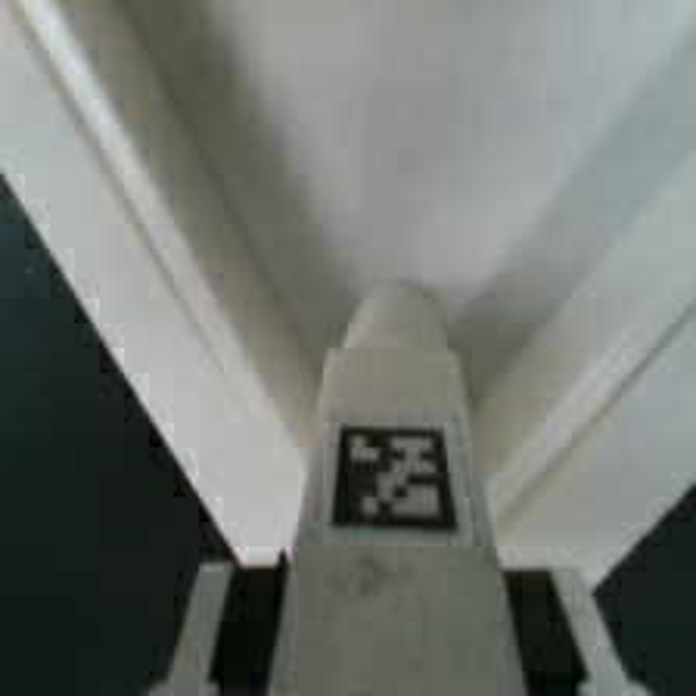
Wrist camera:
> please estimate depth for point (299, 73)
Looks like 13 cm.
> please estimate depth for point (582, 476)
Looks like 12 cm.
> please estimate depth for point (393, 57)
Looks like 13 cm.
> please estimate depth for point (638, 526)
Looks like 12 cm.
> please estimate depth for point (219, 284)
Looks like 13 cm.
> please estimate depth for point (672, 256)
Looks like 11 cm.
